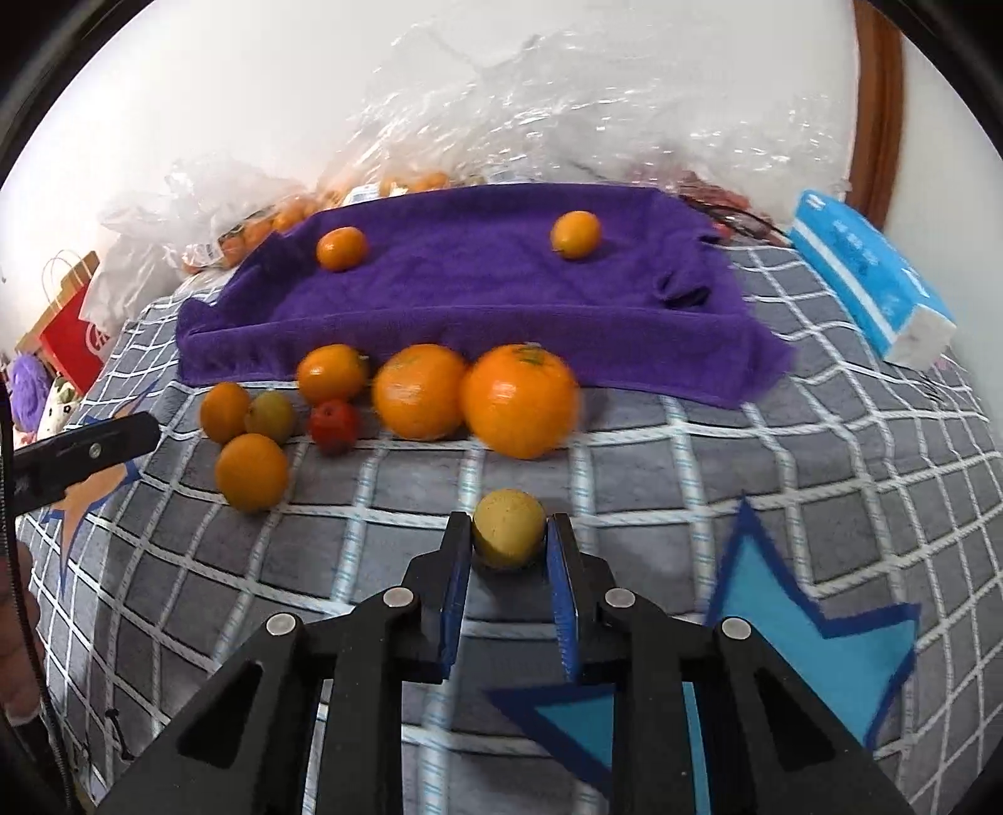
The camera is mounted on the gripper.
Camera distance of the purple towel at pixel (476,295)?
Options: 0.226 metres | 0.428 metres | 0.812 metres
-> 0.226 metres
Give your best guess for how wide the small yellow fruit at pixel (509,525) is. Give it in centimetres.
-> 2.1 centimetres
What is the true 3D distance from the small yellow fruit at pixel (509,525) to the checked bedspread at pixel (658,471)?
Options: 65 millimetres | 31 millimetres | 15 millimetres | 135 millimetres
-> 65 millimetres
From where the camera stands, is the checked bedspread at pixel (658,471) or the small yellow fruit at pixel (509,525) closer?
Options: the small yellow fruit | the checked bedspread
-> the small yellow fruit
